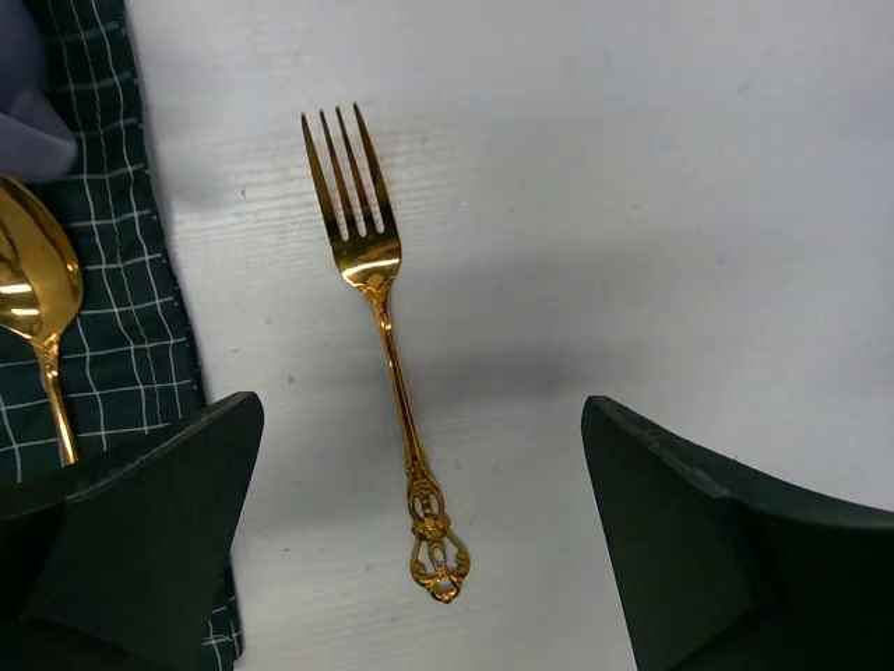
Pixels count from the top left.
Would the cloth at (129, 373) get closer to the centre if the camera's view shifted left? Yes.
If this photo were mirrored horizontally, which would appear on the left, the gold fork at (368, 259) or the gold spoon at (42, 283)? The gold fork.
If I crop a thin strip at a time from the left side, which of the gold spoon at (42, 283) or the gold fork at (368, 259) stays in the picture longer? The gold fork.
